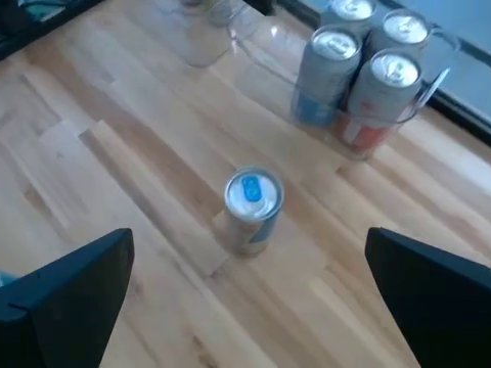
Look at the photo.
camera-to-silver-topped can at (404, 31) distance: 14.9 inches
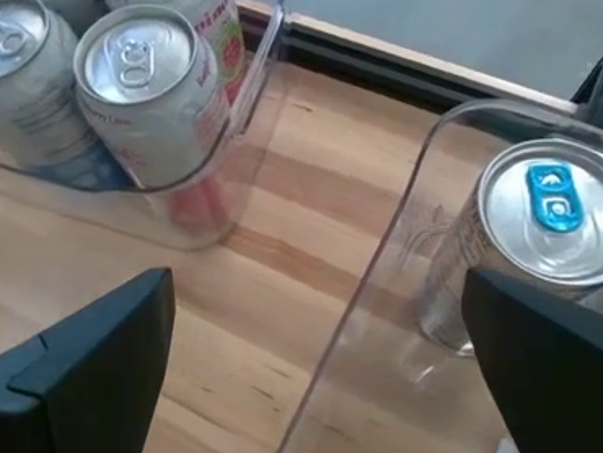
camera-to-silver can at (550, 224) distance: 6.7 inches
